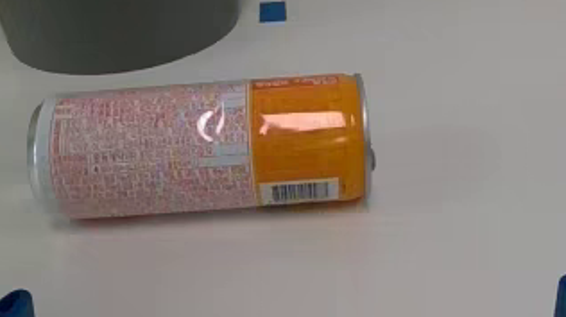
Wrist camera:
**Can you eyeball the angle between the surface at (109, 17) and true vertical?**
Roughly 3 degrees

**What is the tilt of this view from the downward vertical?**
Roughly 56 degrees

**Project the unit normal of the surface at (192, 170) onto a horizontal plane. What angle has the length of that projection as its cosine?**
Roughly 12 degrees

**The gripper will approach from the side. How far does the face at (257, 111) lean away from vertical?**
Roughly 58 degrees

